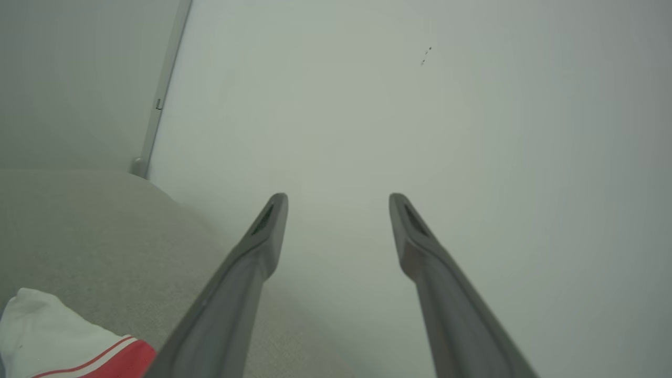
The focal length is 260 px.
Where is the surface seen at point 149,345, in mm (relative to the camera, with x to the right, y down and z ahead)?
(-210, 182, 280)

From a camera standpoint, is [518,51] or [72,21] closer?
[518,51]

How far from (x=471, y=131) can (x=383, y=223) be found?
24.6 centimetres

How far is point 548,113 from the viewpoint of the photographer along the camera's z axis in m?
0.417

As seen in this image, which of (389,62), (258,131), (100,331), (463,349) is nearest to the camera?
(463,349)

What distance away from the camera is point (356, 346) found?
568 millimetres

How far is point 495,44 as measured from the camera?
17.72 inches

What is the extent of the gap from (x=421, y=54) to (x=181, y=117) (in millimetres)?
749

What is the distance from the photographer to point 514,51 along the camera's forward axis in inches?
17.16

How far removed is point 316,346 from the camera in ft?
1.346

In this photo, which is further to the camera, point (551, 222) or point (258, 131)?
point (258, 131)

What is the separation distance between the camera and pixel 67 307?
276mm

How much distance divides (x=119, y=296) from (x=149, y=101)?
0.759m

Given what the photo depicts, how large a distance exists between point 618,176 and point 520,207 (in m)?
0.146

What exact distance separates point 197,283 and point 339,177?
1.127ft

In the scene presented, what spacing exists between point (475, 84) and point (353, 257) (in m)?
0.423

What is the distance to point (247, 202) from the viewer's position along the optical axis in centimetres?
70.7

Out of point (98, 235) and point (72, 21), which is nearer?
point (98, 235)

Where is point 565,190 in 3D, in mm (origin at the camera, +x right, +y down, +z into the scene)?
(384, 9, 410)

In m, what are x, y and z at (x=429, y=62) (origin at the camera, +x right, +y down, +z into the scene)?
(0.188, -0.243, 0.500)

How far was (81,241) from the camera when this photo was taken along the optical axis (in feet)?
1.204

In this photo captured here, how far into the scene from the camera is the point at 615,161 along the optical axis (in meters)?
0.378

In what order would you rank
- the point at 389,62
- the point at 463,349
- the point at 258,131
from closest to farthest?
the point at 463,349
the point at 389,62
the point at 258,131
